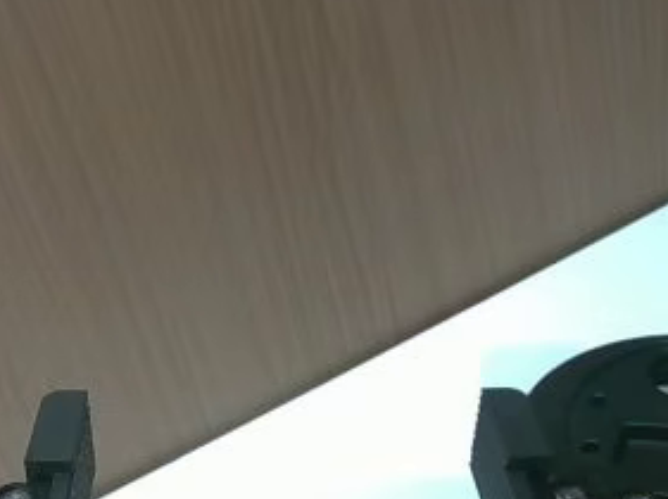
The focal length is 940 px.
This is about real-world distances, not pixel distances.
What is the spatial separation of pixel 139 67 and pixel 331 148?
0.322 feet

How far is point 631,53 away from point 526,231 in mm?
106

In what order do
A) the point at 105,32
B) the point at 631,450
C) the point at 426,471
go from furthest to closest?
the point at 426,471 > the point at 105,32 > the point at 631,450

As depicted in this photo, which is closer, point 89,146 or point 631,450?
point 631,450

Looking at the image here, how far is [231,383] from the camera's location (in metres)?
0.43

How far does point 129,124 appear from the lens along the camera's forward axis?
0.36m

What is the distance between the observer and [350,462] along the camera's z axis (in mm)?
409

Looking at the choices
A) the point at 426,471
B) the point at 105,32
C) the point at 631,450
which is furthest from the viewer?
the point at 426,471

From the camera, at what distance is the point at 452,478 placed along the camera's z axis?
386mm

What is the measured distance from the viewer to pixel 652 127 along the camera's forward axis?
517 mm

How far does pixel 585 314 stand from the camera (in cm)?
46.6

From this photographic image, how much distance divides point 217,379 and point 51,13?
0.18 metres

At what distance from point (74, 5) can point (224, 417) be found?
19.8 centimetres

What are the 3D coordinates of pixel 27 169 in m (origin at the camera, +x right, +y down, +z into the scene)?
(-0.117, -0.030, 0.349)

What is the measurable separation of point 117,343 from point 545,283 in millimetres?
227

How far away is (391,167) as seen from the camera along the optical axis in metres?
0.44

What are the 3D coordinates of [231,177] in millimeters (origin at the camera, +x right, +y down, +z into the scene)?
(-44, -31, 396)

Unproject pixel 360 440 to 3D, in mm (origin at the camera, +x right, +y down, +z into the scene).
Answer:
(11, 85, 420)

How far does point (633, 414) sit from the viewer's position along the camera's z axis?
22.9 cm

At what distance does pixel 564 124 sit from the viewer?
484mm

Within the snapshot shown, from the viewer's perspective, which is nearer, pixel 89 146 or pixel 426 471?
pixel 89 146

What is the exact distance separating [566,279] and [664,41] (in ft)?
0.44
